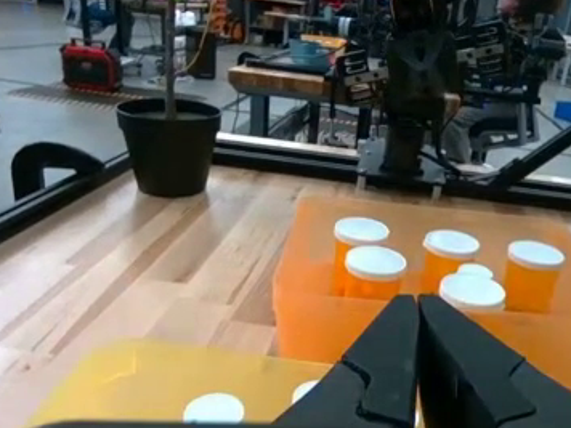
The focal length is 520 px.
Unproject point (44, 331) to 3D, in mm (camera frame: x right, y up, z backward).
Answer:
(-174, -86, -413)

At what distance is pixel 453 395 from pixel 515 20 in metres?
0.606

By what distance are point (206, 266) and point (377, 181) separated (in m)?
0.322

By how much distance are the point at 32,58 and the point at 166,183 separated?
5675 mm

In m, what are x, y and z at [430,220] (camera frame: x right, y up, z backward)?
(0.141, -0.006, -0.490)

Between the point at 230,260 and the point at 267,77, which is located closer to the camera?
the point at 230,260

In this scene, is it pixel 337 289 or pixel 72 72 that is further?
pixel 72 72

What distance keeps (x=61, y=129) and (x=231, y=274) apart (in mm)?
3871

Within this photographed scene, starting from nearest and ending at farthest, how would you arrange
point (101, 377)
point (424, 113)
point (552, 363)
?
point (101, 377) → point (552, 363) → point (424, 113)

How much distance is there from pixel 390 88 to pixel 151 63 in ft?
17.499

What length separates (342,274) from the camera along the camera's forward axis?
0.410 m

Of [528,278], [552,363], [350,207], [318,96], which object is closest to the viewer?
[552,363]

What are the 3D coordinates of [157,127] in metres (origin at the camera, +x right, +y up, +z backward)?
(-0.140, 0.098, -0.626)

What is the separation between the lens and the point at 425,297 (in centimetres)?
9.9

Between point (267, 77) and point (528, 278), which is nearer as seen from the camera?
point (528, 278)

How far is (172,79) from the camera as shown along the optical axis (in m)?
0.662

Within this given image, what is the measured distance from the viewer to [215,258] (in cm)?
52.9

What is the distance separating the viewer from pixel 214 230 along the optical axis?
59.0 centimetres

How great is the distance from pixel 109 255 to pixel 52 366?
16.4 centimetres

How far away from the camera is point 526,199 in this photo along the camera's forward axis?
0.718 m

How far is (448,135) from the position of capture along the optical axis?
720 mm

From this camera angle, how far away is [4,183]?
2.994m

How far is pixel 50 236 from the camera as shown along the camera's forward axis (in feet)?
1.830
